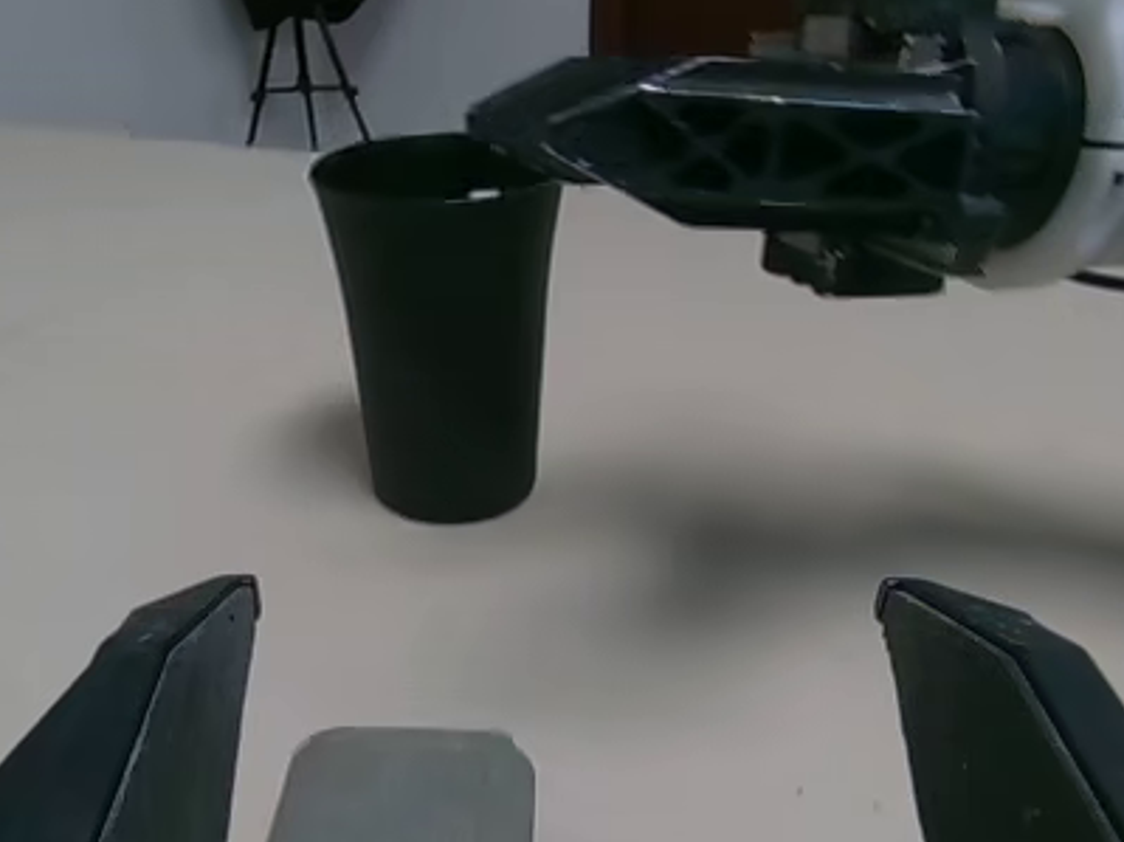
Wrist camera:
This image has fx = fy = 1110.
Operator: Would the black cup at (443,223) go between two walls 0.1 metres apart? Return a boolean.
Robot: True
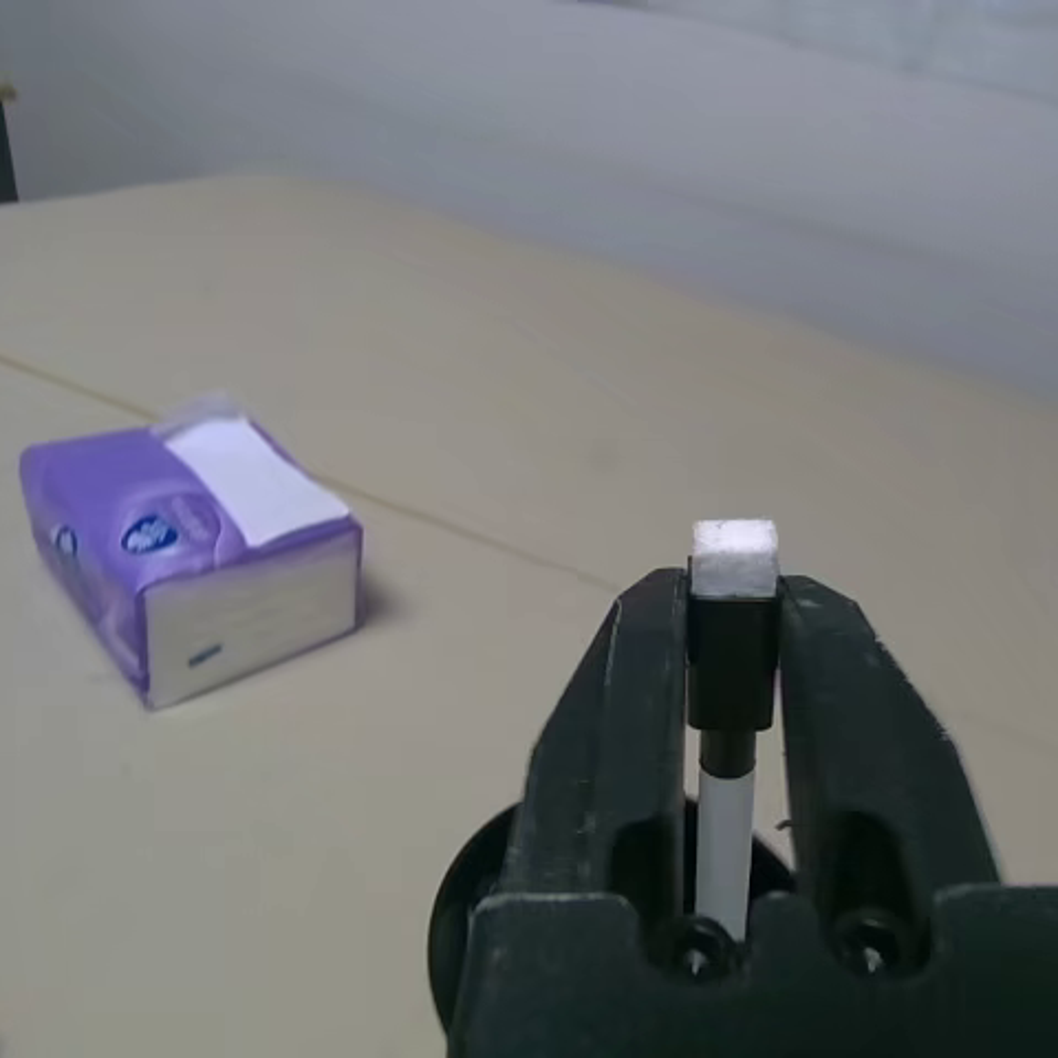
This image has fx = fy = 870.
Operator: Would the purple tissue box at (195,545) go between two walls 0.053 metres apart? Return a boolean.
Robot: False
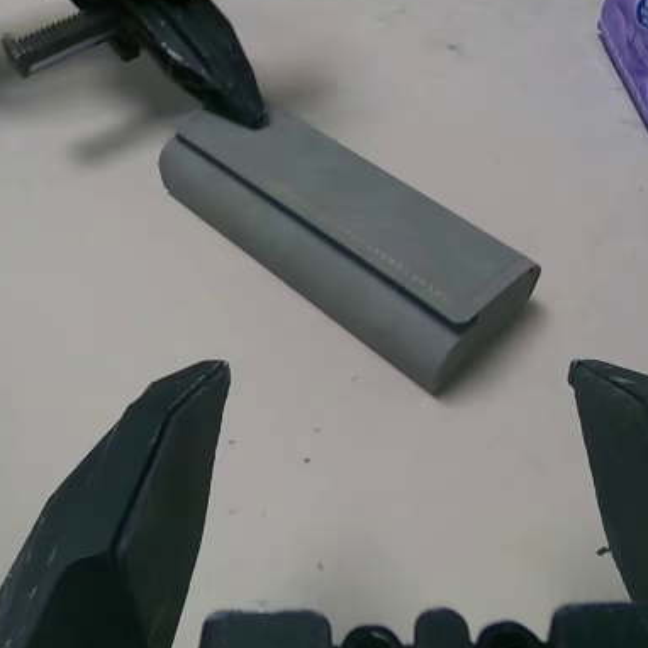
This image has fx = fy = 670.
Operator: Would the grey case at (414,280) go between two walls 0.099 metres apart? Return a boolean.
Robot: True
